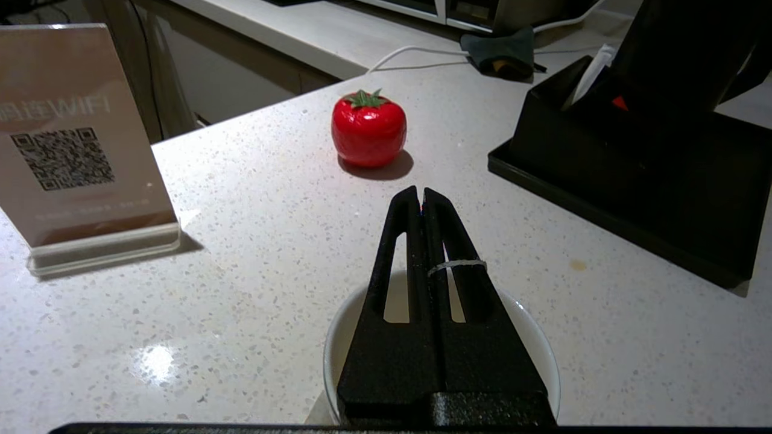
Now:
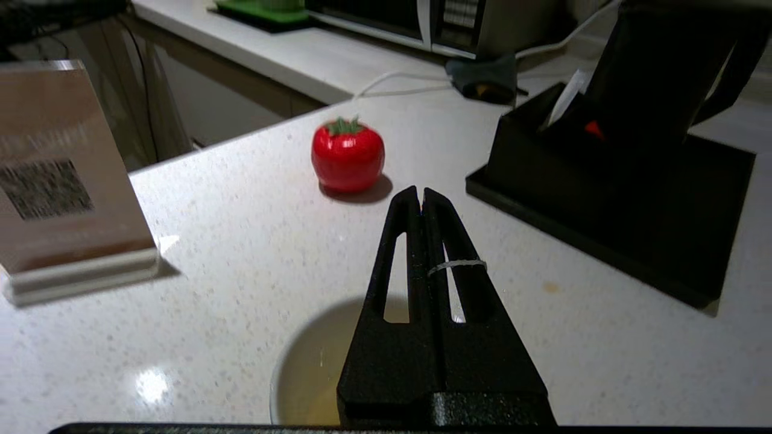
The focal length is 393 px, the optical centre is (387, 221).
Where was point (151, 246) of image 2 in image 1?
[172, 220]
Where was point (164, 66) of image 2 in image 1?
[167, 39]
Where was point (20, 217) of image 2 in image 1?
[41, 188]
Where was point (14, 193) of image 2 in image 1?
[34, 162]
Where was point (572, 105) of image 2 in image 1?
[598, 81]
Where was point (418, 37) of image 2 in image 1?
[433, 10]
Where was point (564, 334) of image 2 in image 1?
[594, 312]
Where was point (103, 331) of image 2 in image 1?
[128, 304]
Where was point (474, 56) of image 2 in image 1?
[491, 30]
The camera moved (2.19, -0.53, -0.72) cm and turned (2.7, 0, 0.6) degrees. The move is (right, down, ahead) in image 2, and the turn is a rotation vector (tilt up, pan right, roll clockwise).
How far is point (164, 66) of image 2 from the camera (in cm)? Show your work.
In image 1: (167, 39)
Lens distortion: small
With the camera's turn undone = (167, 39) rotated by (-2.7, 0, -0.6) degrees = (170, 63)
Parallax in x = 170 - 164 = 6 px, too small to triangulate
Estimated depth ≈ 117.8 cm
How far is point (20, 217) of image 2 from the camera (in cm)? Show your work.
In image 1: (41, 188)
Lens distortion: small
With the camera's turn undone = (41, 188) rotated by (-2.7, 0, -0.6) degrees = (42, 210)
Parallax in x = 42 - 20 = 22 px
Pixels from centre = 42 - 387 = -345 px
Depth = (focal length × move right - pixels from centre × move ahead) / parallax = (393 × 2.19 - (-345) × (-0.72)) / 22 = (860.67 - 248.4) / 22 = 612.27 / 22 = 27.8 cm
